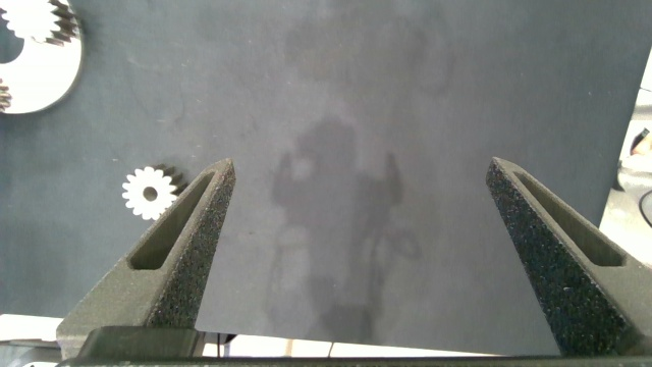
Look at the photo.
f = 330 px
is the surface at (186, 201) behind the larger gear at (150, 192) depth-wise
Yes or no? No.
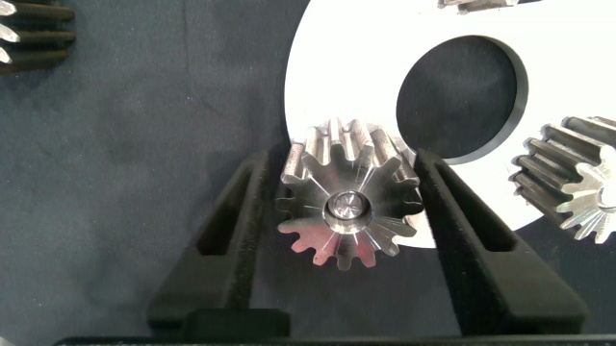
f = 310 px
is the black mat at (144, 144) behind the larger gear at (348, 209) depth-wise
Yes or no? Yes.
